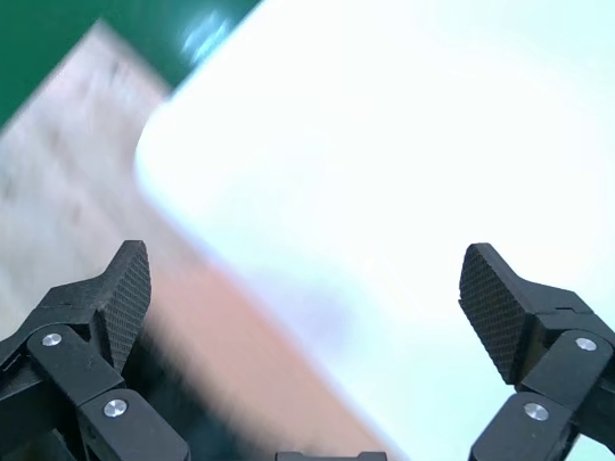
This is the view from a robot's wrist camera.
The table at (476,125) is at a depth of 37 cm.
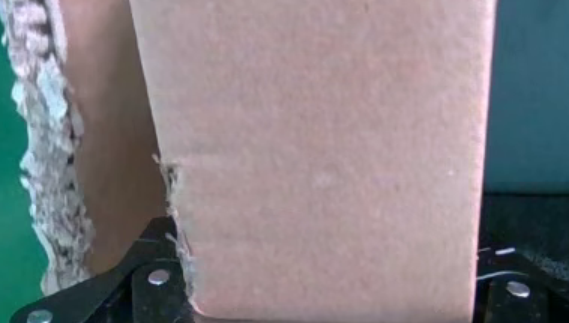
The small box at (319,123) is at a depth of 11 cm.
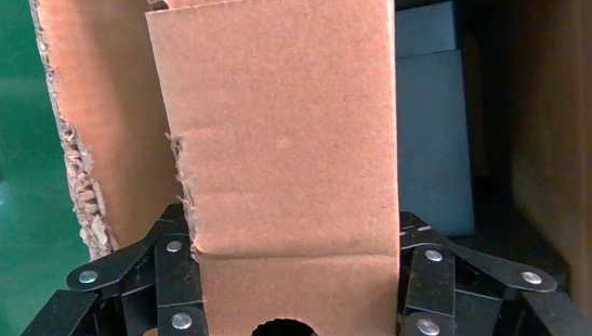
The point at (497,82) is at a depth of 47 cm.
